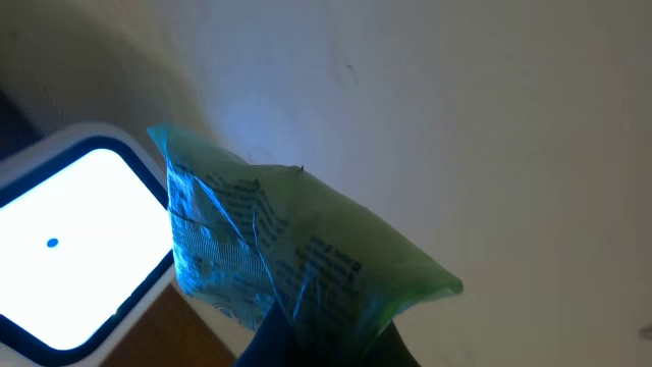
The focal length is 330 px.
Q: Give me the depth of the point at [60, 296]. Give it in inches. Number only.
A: 5.5
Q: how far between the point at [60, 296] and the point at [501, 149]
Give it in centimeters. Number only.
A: 22.5
